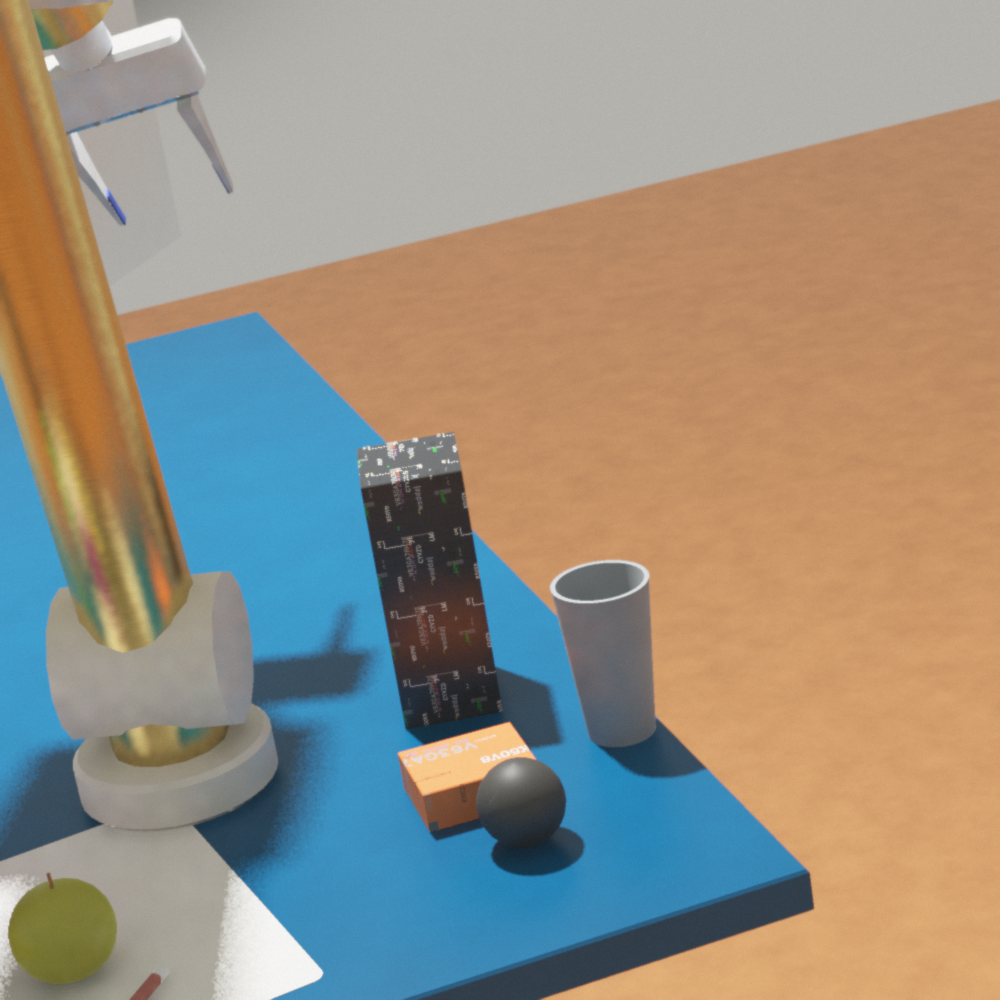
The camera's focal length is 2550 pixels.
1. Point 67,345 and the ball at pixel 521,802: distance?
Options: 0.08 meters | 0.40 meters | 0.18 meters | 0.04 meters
0.40 meters
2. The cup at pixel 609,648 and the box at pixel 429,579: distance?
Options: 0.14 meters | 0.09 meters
0.14 meters
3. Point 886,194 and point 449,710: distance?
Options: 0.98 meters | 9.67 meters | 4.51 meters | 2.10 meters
4.51 meters
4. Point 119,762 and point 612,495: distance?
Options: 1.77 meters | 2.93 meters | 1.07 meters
2.93 meters
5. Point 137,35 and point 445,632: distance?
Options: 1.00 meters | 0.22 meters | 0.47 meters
0.47 meters
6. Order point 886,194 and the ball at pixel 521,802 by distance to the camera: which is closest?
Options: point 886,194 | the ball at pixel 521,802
the ball at pixel 521,802
